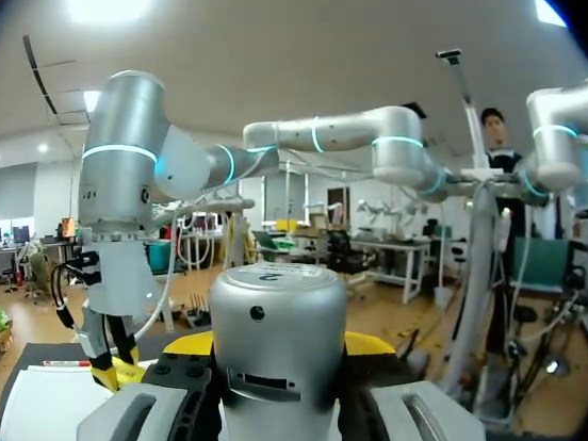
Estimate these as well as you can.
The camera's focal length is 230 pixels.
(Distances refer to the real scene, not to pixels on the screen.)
measured distance the point at 200,228 to the point at 417,159: 15 feet
the point at 198,113 camera distance: 9 feet
true distance the point at 214,239 to the point at 260,194: 5 feet
depth to the point at 260,194: 17 feet
